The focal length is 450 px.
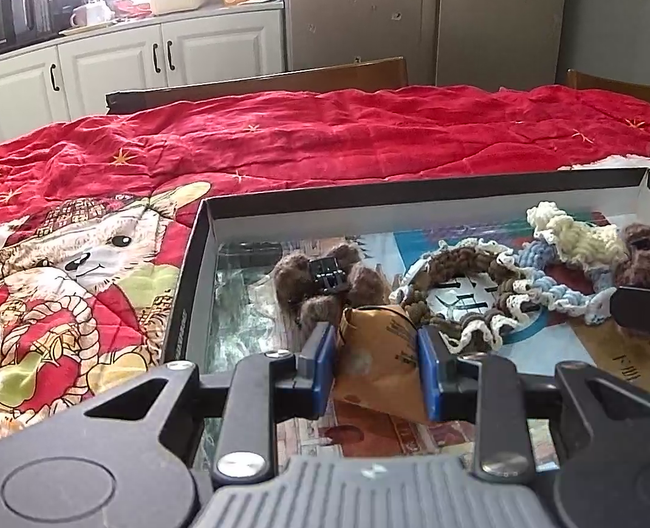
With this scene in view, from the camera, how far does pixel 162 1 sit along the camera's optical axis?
1.425 metres

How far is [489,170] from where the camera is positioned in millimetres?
351

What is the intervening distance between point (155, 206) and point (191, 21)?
1408mm

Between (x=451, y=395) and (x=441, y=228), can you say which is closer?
(x=451, y=395)

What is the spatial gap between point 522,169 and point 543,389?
0.310 metres

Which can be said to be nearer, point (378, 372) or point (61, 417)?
point (61, 417)

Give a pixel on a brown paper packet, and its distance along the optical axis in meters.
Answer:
[380, 356], 0.138 meters

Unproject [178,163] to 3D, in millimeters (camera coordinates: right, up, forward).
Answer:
(-131, 86, 378)

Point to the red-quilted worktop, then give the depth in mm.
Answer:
(319, 138), 397 mm

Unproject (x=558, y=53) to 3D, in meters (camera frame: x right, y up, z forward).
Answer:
(0.831, 0.755, 1.341)

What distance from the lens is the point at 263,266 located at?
252 mm

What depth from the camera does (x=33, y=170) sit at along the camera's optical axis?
15.37 inches

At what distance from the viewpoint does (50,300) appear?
244mm

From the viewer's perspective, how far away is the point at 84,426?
0.070 m

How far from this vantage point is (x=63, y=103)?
59.24 inches

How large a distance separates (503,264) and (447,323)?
0.151 ft

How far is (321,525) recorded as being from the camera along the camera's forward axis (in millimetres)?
52

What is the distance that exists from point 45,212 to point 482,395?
0.360 m

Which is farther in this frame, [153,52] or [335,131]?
[153,52]
